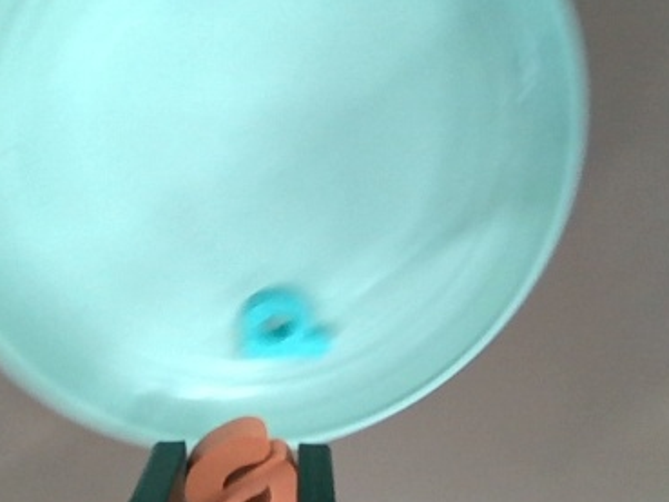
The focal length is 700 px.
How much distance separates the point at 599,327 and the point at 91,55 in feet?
0.718

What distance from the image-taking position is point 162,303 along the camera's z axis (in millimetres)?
235

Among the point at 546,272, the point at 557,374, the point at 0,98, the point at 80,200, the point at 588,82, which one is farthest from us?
the point at 557,374

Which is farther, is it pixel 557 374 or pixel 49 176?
pixel 557 374

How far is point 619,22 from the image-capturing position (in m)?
0.241

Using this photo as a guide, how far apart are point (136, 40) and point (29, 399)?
0.430 feet

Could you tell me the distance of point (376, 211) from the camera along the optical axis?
9.54 inches

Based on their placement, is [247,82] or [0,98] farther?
[247,82]

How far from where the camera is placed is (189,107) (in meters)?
0.212

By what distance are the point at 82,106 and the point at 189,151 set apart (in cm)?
3.5

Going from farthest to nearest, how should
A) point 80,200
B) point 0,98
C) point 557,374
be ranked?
point 557,374 → point 80,200 → point 0,98

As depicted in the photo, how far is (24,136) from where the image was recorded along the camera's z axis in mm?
200

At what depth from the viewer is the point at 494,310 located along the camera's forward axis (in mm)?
248

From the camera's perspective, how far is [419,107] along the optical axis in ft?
0.758

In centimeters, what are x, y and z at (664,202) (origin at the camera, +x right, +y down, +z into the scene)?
(12.6, -1.9, 27.5)

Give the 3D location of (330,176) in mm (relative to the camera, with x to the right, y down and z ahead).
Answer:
(-2, -25, 233)

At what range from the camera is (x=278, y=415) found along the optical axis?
0.251m

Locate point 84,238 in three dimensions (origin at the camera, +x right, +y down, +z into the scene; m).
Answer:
(-0.080, -0.004, 0.218)

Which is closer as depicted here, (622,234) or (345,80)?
(345,80)

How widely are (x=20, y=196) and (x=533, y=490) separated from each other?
0.248 m

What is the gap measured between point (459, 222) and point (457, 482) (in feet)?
0.409

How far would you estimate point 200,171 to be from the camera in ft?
0.726

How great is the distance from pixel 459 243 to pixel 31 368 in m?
0.148
